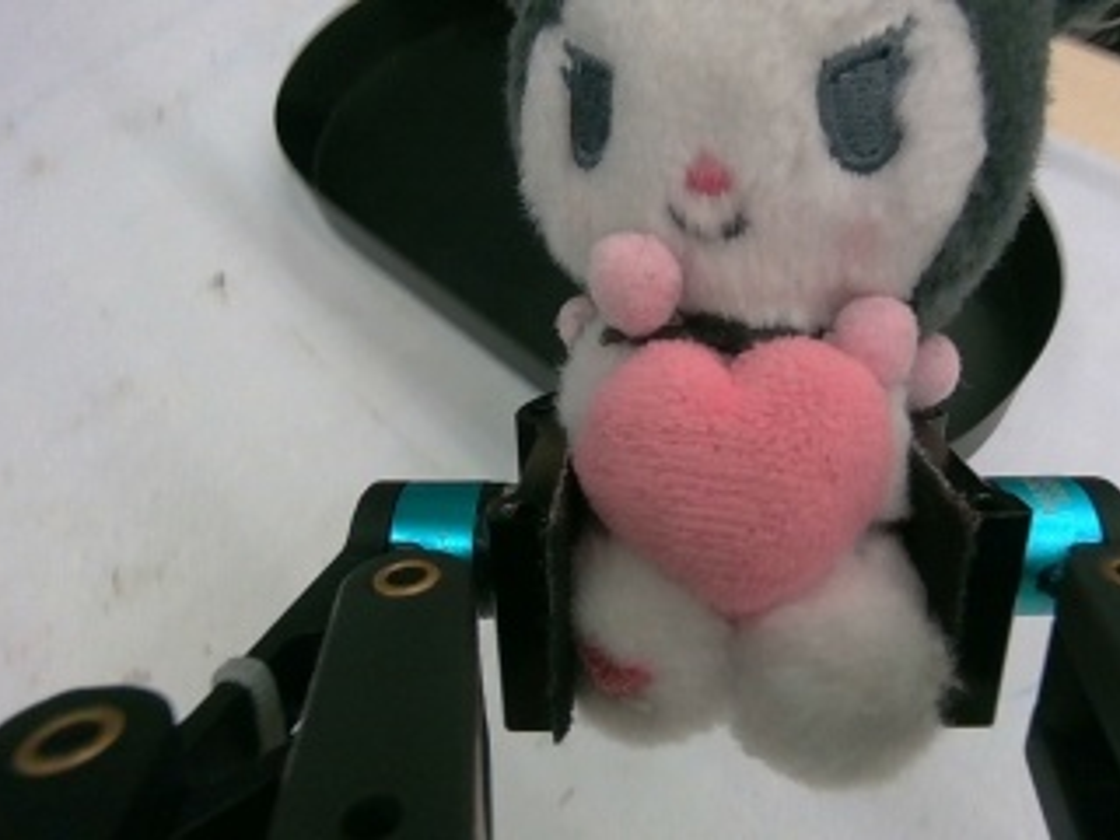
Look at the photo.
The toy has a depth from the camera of 6.7 cm.
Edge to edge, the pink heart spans 2.8 cm.
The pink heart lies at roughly 6.9 cm from the camera.
